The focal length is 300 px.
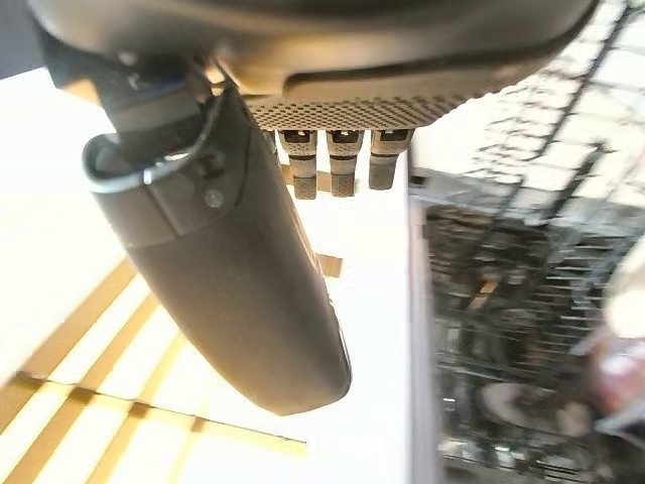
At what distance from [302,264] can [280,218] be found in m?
0.012

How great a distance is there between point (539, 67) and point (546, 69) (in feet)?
1.394

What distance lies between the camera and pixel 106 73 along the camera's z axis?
0.044m

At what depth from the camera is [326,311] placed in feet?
0.249

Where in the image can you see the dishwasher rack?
[513,332]

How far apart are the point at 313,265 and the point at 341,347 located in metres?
0.027

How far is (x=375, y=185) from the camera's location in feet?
0.521

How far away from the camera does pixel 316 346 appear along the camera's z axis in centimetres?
7.4

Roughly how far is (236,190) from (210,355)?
37mm

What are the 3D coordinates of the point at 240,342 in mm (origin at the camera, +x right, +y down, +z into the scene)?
(-17, 19, 63)

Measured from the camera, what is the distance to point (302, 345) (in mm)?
70

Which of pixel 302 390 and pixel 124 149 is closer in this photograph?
pixel 124 149

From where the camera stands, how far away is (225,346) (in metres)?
0.063

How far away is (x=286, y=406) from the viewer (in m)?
0.081

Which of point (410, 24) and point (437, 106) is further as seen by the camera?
point (437, 106)

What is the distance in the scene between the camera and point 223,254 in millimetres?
52

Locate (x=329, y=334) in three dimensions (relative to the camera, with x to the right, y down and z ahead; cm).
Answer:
(0.2, 2.1, 7.8)

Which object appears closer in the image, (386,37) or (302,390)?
(386,37)
